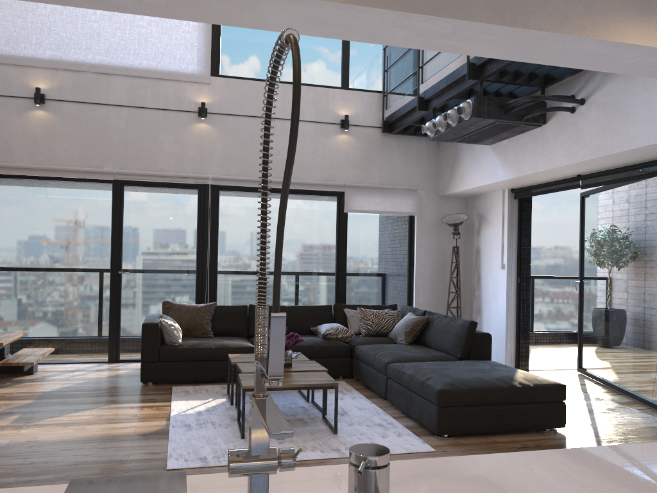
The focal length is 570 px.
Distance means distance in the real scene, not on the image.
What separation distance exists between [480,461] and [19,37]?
661 centimetres

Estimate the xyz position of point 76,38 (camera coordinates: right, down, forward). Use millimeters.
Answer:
(-2764, -2375, 6227)

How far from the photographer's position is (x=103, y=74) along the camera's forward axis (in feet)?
20.7

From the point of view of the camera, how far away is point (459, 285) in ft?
23.1

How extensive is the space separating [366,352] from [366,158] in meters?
2.72

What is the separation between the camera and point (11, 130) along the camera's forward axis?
607 centimetres

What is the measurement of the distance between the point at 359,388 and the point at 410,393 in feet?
3.73

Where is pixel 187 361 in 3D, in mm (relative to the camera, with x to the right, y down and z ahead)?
(-1325, 995, 5351)

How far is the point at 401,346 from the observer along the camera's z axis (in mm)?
5455

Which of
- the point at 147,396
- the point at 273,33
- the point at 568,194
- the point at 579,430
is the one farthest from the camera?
the point at 568,194

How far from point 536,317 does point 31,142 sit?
7.38 m

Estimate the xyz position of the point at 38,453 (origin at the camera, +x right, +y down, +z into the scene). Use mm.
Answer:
(-1736, 1185, 3401)

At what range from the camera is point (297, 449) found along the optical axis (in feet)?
11.7

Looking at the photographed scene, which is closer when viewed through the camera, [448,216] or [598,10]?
[598,10]

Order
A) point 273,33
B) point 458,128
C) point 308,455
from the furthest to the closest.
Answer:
point 273,33
point 458,128
point 308,455

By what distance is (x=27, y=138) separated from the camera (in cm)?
611

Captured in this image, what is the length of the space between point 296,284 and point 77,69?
342 cm

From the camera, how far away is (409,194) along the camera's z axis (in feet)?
23.6

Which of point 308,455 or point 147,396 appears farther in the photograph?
point 147,396

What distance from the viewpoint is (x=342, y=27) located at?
252 cm

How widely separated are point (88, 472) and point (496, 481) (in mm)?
2613

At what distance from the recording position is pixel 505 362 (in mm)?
6427

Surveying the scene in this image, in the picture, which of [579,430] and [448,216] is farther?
[448,216]
